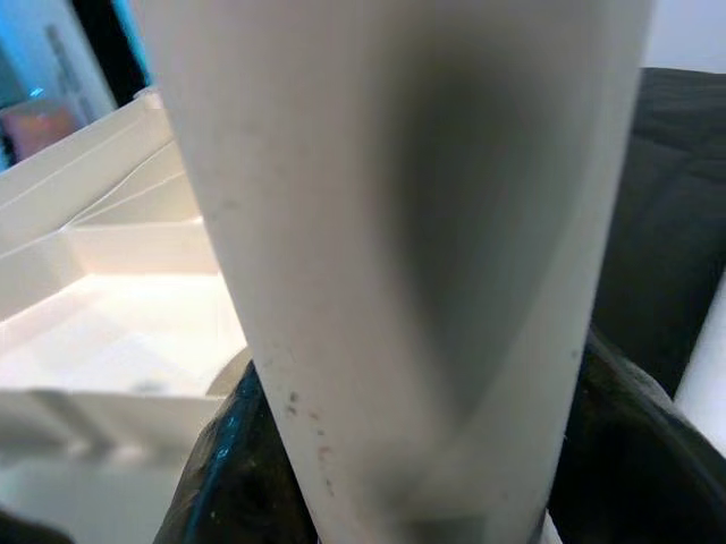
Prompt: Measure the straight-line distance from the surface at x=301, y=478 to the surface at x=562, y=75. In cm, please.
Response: 5.8

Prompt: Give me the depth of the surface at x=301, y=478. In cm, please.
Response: 6.1

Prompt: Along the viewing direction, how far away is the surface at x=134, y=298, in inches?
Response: 9.2

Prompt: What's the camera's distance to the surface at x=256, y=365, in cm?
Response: 6.1

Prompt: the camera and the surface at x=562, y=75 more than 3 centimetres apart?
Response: Yep.

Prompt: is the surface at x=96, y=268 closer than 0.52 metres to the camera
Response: Yep.

